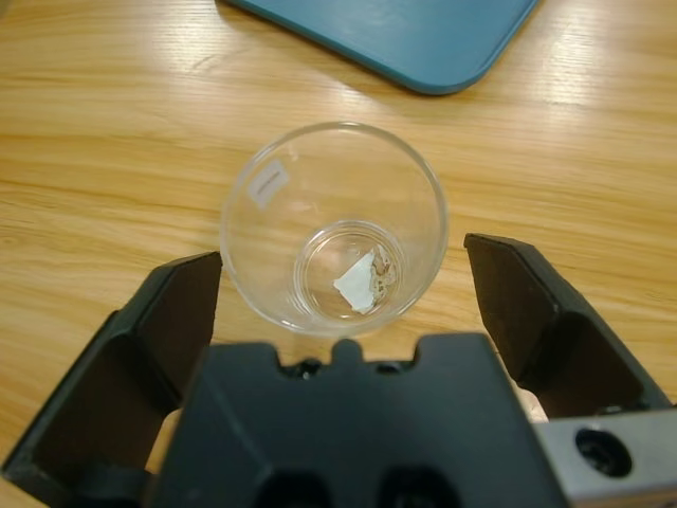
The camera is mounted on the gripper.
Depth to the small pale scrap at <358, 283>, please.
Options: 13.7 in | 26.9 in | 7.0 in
7.0 in
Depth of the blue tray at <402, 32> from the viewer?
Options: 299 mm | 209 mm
209 mm
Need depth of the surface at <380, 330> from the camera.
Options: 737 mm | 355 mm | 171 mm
171 mm
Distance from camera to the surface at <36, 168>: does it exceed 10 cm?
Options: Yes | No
Yes
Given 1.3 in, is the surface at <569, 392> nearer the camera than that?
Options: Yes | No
No
